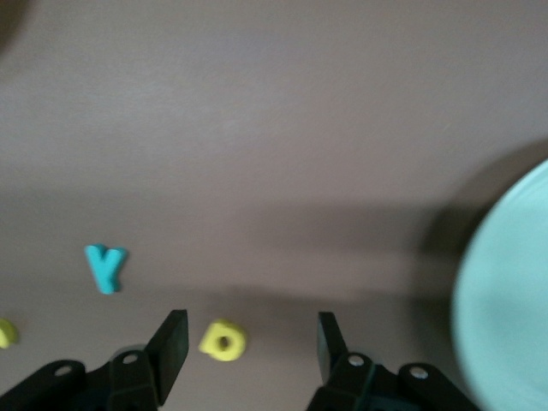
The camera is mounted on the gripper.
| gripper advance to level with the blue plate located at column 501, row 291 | 1.4 inches. |
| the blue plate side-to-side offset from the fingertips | Right 5.8 inches. |
